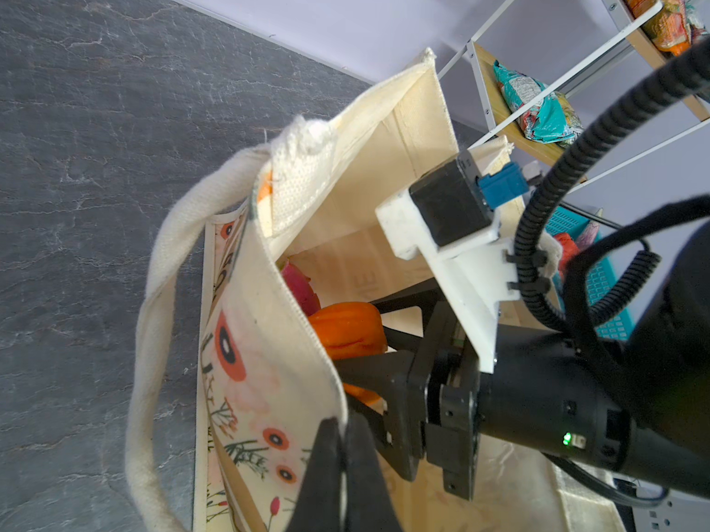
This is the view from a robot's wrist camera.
> Do you think the point at column 51, row 283 or the point at column 141, row 94 is closer to the camera?
The nearer to the camera, of the point at column 51, row 283 and the point at column 141, row 94, is the point at column 51, row 283.
> Do you think the point at column 486, row 314 or the point at column 342, row 396 is closer to the camera?
The nearer to the camera, of the point at column 486, row 314 and the point at column 342, row 396, is the point at column 342, row 396.
> Do you think the point at column 686, row 56 or the point at column 93, row 81 is closer to the camera?
The nearer to the camera, of the point at column 686, row 56 and the point at column 93, row 81, is the point at column 686, row 56.
> Tell me the distance from the viewpoint to the point at column 597, row 125.
The distance between the lens and the point at column 597, row 125 is 9.7 centimetres.
